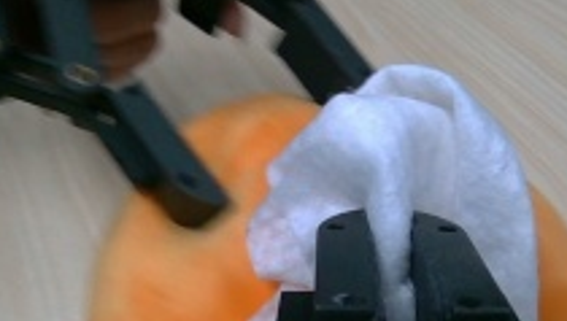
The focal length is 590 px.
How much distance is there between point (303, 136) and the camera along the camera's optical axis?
121 millimetres

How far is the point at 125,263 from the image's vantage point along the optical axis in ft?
0.408

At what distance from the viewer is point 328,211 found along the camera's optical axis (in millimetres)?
113

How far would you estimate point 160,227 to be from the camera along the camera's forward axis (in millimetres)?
131

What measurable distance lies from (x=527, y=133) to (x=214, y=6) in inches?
6.22

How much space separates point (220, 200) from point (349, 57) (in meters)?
0.066

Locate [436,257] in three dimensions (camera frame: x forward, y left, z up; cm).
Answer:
(8.5, -2.3, -1.4)

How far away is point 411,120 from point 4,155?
0.236 metres

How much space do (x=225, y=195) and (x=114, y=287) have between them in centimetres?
3.0

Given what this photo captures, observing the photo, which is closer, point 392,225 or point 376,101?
point 392,225

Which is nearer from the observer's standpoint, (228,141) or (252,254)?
(252,254)

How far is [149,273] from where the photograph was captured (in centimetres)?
12.0

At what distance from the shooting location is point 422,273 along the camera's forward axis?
8.6cm

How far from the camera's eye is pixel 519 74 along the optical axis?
302 millimetres

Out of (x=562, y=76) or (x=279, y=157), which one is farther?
(x=562, y=76)

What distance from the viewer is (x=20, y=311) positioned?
22.9cm

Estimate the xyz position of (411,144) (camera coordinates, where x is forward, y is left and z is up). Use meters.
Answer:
(0.114, -0.025, 0.003)

